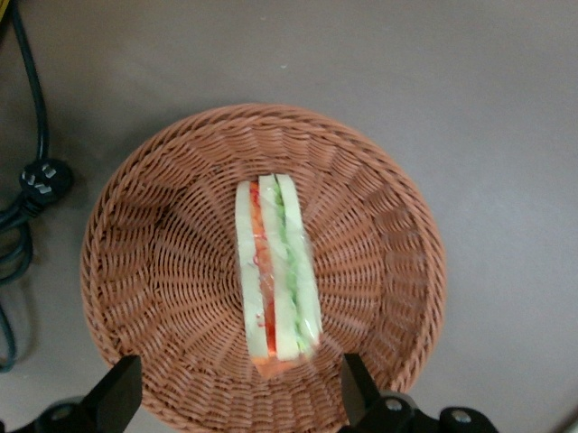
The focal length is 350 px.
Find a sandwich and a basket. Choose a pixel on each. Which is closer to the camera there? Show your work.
Sandwich: pixel (273, 275), depth ~ 23.6 cm
Basket: pixel (145, 262), depth ~ 31.9 cm
Depths: 23.6 < 31.9
Closer to the camera: sandwich
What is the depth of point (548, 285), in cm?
33.0
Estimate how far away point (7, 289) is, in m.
0.343
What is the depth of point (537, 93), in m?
0.301
